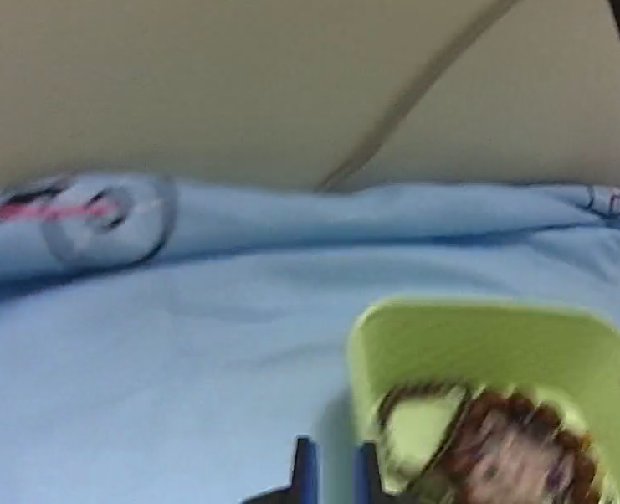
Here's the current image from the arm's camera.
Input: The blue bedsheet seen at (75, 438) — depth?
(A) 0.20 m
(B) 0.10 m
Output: (A)
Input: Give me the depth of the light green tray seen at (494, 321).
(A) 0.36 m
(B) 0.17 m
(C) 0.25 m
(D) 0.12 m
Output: (C)
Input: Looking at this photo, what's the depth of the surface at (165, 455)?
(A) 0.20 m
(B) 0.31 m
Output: (A)
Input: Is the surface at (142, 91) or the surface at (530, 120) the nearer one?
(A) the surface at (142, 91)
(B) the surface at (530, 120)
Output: (A)
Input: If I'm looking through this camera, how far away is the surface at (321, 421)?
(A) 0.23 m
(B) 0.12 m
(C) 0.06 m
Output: (A)
